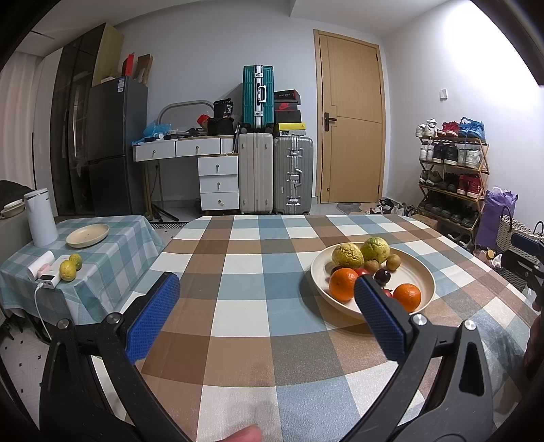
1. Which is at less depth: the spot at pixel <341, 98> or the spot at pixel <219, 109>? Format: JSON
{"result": "spot at pixel <219, 109>"}
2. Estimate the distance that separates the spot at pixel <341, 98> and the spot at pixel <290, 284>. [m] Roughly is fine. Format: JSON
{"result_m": 2.4}
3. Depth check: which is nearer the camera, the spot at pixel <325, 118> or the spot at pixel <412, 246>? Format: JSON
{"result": "spot at pixel <412, 246>"}
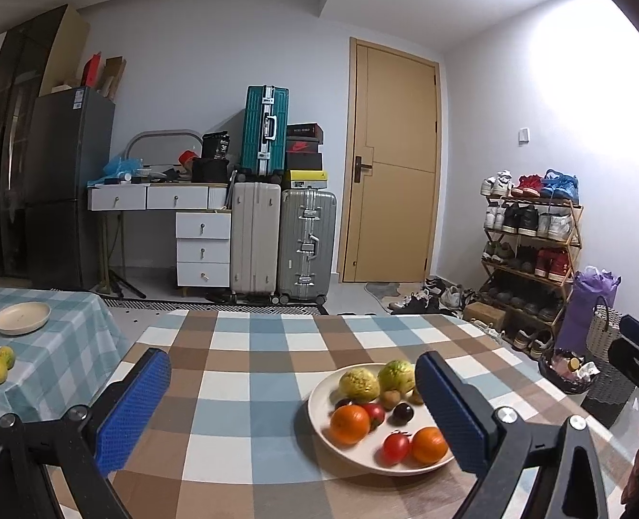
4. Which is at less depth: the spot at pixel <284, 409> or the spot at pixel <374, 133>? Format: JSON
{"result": "spot at pixel <284, 409>"}
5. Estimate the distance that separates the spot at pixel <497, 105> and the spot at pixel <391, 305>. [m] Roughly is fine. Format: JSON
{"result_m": 1.8}
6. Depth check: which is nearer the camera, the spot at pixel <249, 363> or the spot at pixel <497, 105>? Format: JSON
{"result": "spot at pixel <249, 363>"}
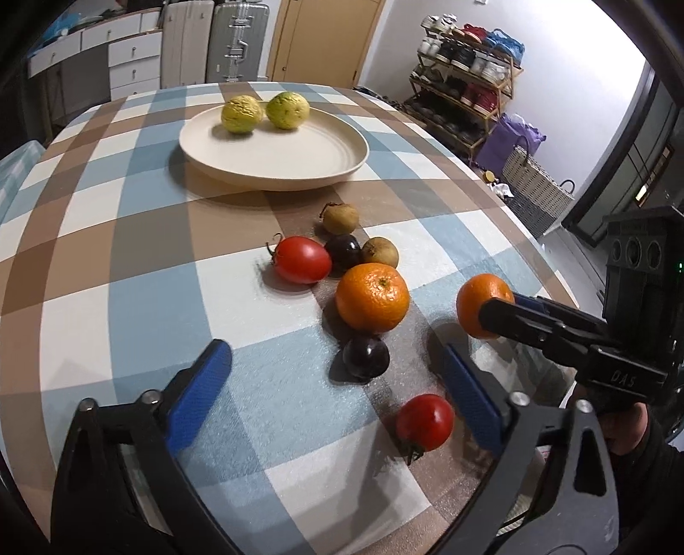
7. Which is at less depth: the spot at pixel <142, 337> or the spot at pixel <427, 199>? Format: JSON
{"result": "spot at pixel <142, 337>"}
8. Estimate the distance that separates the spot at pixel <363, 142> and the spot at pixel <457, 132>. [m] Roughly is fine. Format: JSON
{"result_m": 1.5}
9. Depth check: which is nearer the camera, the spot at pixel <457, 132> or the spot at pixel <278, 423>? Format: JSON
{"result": "spot at pixel <278, 423>"}
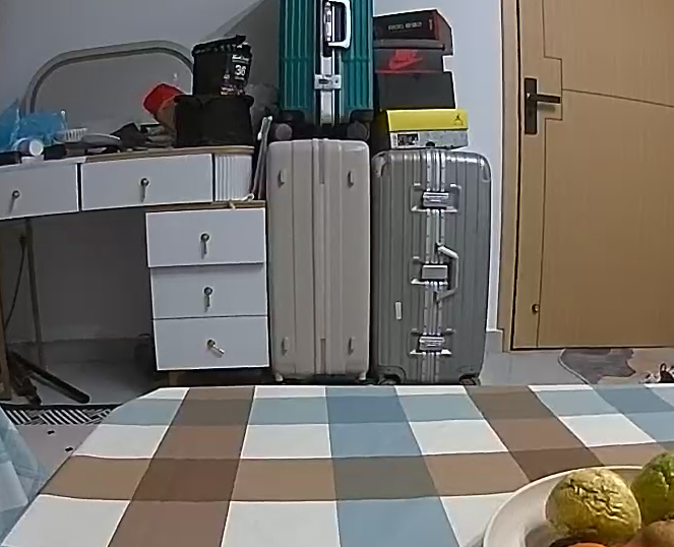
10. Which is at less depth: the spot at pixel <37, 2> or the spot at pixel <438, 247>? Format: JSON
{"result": "spot at pixel <438, 247>"}
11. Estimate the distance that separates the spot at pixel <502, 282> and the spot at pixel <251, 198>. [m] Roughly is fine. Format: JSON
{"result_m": 1.1}
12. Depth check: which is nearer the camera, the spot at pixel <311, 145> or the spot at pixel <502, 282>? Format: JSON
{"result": "spot at pixel <311, 145>"}
